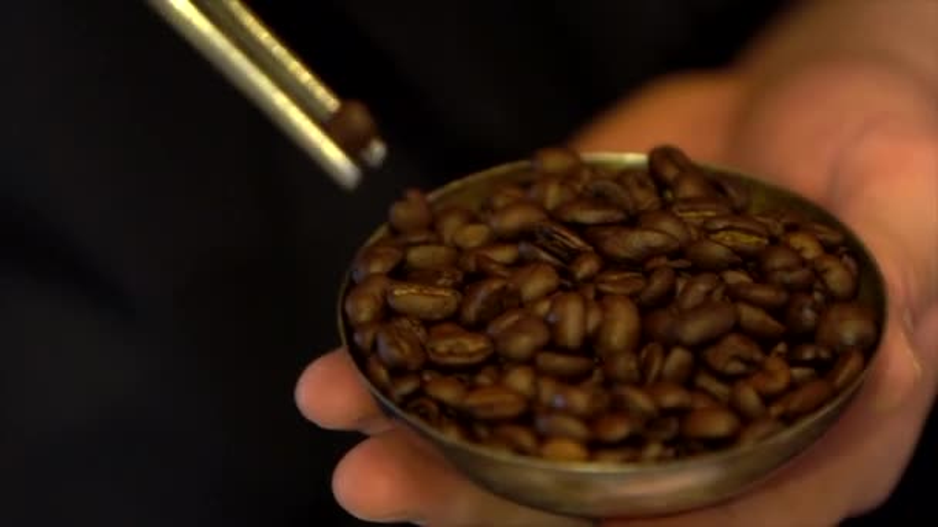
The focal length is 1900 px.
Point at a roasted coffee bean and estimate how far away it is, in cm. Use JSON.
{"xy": [631, 244], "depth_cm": 28.6}
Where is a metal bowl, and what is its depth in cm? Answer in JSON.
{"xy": [639, 476], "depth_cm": 25.4}
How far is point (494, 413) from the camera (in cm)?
26.3
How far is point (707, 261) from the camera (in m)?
0.286
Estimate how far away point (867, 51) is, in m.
0.377
